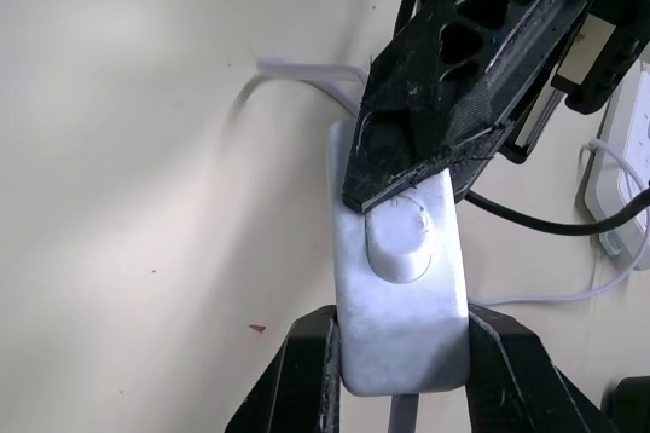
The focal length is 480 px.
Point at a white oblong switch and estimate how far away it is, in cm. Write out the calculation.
Pixel: (400, 277)
Opposite edges: (382, 203), (418, 277)
Size in the image = √((418 - 382)² + (277 - 203)²) = 82 px
Physical size ≈ 1.5 cm
Depth = focal length × physical size / size in the image = 480 × 1.5 / 82 = 8.8 cm
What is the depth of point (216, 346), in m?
0.18
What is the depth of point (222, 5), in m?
0.20
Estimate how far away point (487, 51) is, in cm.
8.4
